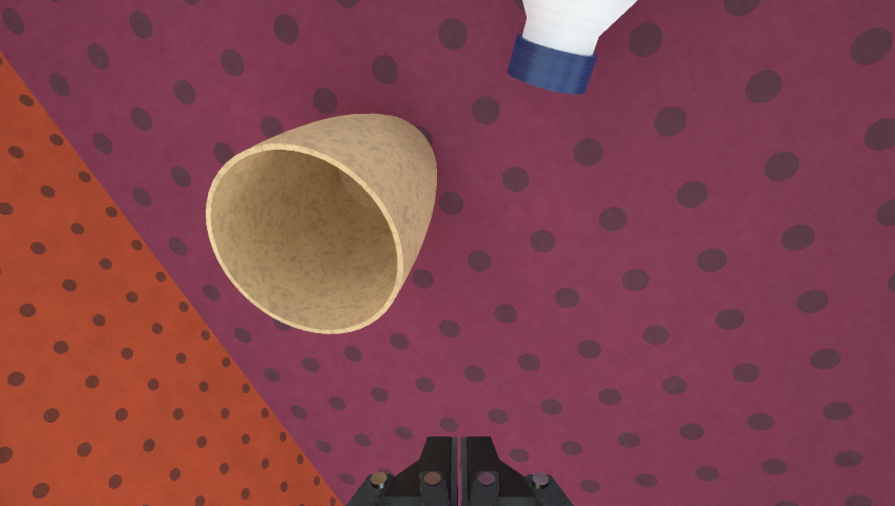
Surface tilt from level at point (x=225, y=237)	89°
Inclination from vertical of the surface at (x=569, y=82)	57°
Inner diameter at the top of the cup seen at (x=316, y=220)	7.1 cm
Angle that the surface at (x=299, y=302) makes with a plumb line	1°
